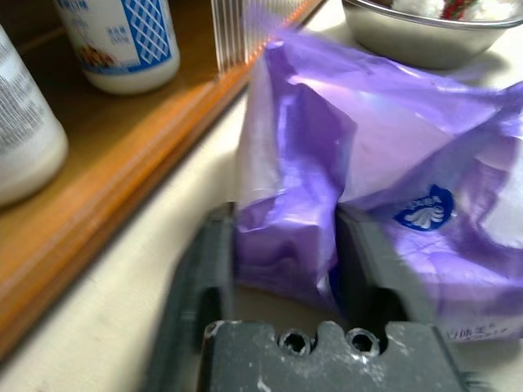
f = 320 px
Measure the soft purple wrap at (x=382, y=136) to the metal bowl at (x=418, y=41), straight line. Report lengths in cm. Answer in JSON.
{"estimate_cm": 18.8}
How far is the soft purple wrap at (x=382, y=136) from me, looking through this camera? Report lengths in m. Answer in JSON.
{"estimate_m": 0.095}
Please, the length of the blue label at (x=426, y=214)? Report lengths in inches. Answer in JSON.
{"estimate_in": 0.7}
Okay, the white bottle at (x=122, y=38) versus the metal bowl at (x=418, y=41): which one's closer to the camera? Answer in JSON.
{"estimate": "white bottle"}
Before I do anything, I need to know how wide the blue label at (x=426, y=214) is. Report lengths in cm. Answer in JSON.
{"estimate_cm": 1.2}
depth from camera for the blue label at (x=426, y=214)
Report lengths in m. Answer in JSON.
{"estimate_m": 0.105}
